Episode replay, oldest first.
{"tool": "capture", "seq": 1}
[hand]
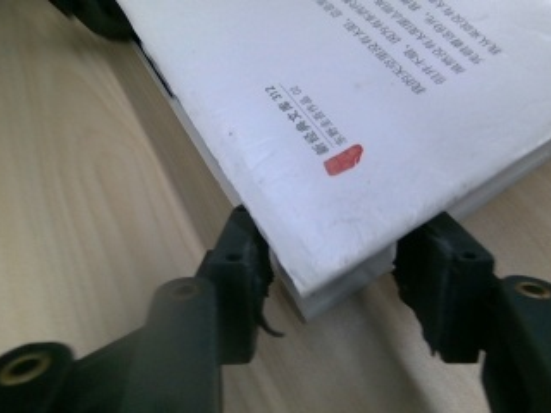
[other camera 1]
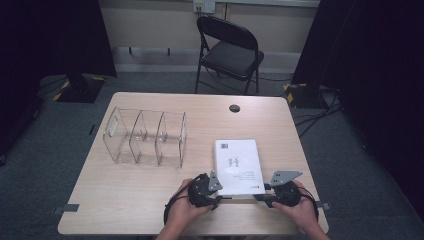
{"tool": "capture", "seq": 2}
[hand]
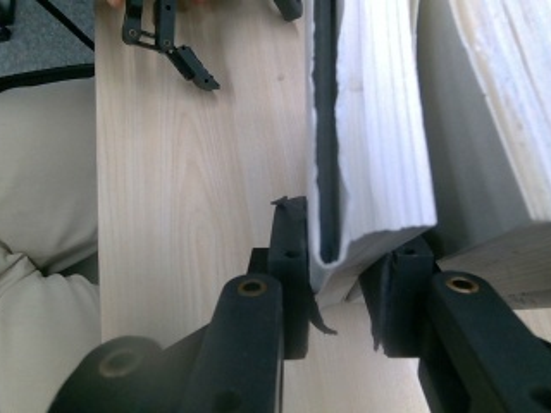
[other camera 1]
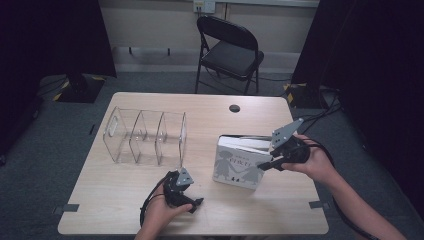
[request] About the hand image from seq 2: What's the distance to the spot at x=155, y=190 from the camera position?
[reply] About 28.3cm.
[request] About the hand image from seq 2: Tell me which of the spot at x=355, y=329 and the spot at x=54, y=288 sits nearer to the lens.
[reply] The spot at x=355, y=329 is closer.
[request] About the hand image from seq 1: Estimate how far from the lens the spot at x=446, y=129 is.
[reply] About 8.2cm.
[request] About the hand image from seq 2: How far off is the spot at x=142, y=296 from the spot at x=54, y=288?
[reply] My estimate is 15.7cm.
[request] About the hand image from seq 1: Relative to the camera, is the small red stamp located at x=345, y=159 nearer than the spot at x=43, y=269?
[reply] Yes
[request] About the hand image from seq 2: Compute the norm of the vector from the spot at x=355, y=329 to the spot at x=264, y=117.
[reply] About 17.0cm, straight-line.
